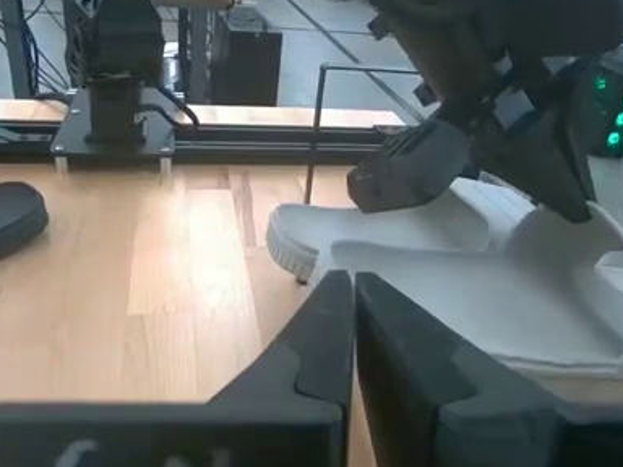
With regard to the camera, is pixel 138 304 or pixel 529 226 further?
pixel 138 304

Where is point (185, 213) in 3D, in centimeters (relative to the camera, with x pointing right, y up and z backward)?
(-12.2, 2.0, -50.5)

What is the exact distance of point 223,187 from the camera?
55.6 centimetres

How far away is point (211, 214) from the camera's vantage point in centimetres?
51.0

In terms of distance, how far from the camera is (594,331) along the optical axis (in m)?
0.267

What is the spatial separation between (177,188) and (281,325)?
0.222 metres

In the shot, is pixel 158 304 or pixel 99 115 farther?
pixel 99 115

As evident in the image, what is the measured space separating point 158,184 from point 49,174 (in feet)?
0.367

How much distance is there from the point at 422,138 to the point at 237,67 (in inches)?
91.18

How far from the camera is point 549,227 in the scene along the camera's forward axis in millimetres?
300

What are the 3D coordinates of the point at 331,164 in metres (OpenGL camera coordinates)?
(0.024, 0.084, -0.630)

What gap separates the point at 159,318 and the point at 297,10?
194.27 inches

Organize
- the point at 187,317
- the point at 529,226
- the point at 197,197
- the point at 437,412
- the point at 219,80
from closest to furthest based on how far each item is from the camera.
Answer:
the point at 437,412 → the point at 529,226 → the point at 187,317 → the point at 197,197 → the point at 219,80

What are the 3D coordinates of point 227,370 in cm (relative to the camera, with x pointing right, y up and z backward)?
(-5.6, -9.0, -34.9)

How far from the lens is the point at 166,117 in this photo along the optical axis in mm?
608

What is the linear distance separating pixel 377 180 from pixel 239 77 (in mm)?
2323

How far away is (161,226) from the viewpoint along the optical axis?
1.578 feet

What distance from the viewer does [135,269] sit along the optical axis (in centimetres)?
42.5

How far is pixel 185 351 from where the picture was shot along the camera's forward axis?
358 mm

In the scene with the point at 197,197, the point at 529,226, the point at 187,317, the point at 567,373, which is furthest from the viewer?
the point at 197,197

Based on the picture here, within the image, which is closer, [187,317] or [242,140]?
[187,317]

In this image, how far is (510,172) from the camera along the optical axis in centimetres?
26.8
